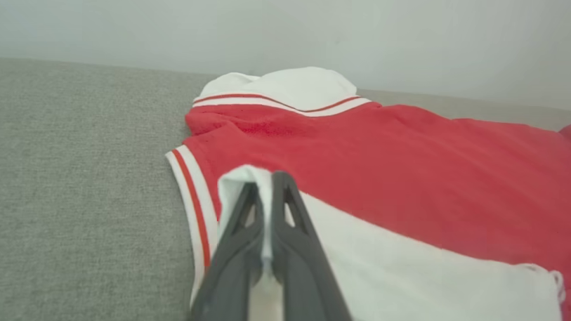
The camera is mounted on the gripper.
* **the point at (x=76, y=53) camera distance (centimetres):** 41
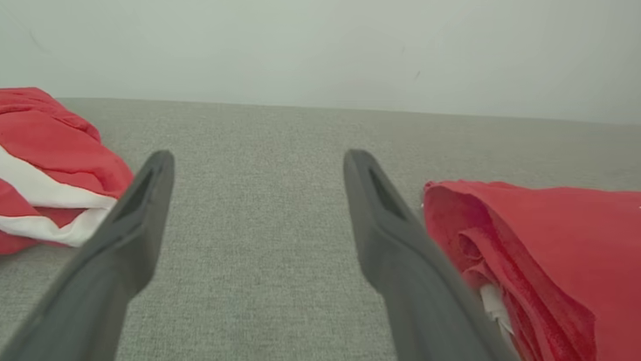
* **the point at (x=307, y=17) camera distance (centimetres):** 60
